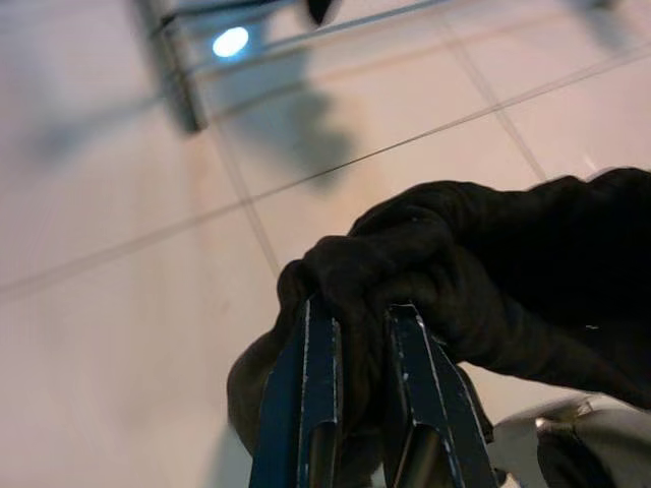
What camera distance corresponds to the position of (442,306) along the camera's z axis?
0.106 meters

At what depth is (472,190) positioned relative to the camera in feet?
0.446

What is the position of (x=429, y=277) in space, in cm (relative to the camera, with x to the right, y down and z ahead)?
(2.7, 1.0, 10.9)

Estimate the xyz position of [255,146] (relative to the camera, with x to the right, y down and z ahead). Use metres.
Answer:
(-0.149, -0.192, 0.845)

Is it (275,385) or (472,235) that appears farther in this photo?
(472,235)

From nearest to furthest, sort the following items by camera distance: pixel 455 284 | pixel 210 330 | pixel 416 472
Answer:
1. pixel 416 472
2. pixel 455 284
3. pixel 210 330

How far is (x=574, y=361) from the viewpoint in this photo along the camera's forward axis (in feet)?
0.419

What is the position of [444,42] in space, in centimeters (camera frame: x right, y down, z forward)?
(27.1, -46.6, 96.5)

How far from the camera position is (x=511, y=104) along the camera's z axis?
93.2 cm

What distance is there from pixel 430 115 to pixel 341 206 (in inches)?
11.72

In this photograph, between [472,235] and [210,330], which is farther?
[210,330]

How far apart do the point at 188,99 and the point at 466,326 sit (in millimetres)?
780

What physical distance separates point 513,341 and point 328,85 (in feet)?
2.839

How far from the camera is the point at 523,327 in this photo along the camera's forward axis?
0.122 metres

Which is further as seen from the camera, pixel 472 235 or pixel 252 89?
pixel 252 89

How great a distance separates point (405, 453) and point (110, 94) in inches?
38.53

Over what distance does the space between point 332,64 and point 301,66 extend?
6.8cm

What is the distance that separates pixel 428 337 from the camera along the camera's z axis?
84 millimetres

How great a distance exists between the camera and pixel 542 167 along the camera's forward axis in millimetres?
890

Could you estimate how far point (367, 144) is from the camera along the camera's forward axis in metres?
0.867

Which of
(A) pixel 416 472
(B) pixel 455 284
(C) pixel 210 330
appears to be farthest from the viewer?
(C) pixel 210 330

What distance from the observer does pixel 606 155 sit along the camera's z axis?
0.911 m

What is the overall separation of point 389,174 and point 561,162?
39.1 centimetres
